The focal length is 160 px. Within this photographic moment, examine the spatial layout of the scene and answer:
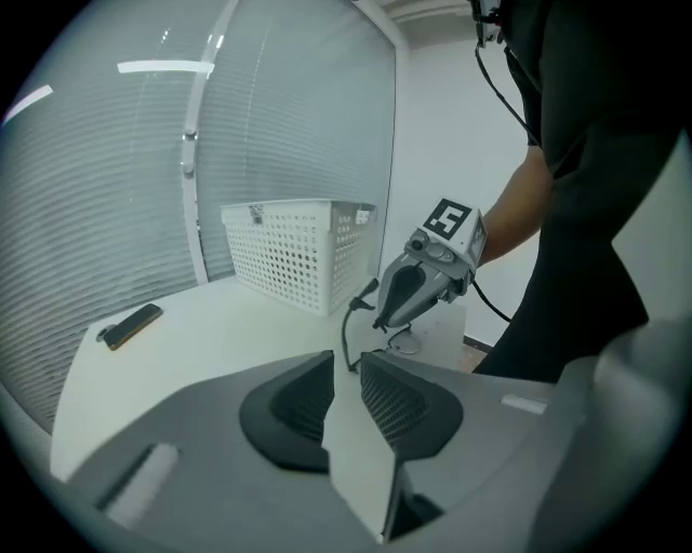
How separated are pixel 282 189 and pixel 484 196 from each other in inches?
45.20

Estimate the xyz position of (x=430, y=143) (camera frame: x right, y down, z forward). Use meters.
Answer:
(0.561, -0.879, 0.840)

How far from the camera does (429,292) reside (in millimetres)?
198

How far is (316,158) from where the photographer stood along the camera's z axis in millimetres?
587

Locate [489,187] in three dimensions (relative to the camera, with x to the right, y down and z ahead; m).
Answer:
(0.891, -0.547, 0.753)

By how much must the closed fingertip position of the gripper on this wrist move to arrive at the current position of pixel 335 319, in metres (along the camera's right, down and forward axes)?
(-0.030, 0.035, 0.206)

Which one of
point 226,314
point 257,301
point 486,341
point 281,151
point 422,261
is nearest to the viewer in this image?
point 422,261

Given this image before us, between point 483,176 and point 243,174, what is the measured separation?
4.140 ft

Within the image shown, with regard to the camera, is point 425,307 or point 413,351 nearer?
point 425,307

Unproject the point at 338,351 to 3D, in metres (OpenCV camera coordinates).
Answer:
(-0.012, 0.121, 0.242)

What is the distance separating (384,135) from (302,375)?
127.8cm

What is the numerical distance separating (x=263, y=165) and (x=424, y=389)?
0.649m

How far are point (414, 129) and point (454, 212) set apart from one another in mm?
1183

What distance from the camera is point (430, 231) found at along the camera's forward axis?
20.6cm

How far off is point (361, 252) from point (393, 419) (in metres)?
0.337

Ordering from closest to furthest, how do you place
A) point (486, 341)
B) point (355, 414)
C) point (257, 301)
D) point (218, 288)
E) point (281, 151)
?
1. point (355, 414)
2. point (257, 301)
3. point (218, 288)
4. point (281, 151)
5. point (486, 341)

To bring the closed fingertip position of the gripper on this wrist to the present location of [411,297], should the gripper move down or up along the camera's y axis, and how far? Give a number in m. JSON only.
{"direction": "up", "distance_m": 0.022}

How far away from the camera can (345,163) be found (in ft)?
2.349

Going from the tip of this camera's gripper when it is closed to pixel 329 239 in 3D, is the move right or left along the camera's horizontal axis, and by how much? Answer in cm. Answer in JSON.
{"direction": "left", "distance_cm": 3.4}

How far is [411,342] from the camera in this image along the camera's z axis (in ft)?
0.866

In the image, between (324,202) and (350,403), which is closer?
(350,403)

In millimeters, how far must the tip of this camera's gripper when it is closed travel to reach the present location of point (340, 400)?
114

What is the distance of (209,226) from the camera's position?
385mm

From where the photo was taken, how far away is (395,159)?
997 mm

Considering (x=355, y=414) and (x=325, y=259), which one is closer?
(x=355, y=414)

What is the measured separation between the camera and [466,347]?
3.904 feet

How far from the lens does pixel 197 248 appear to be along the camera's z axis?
14.50 inches
